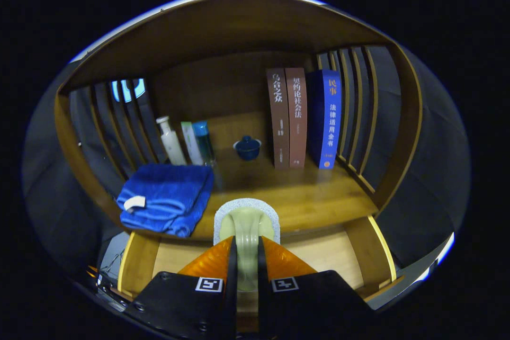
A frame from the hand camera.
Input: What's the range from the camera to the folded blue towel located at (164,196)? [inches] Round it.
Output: 10
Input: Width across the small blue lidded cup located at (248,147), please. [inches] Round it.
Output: 3
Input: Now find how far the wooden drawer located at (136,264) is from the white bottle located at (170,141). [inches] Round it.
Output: 15
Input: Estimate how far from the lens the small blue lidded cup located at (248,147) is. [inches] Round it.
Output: 16
